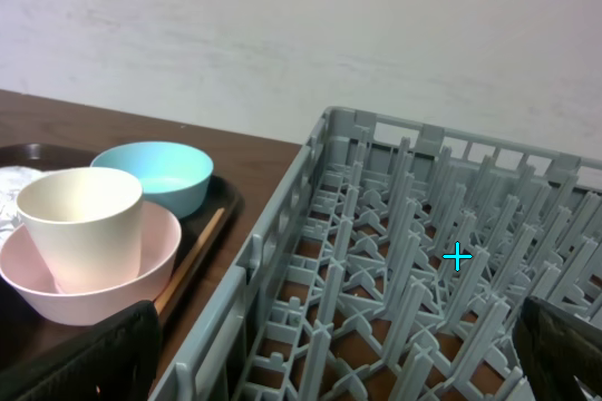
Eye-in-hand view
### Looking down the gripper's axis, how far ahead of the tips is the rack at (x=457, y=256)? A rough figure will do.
roughly 23 cm

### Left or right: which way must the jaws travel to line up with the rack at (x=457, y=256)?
right

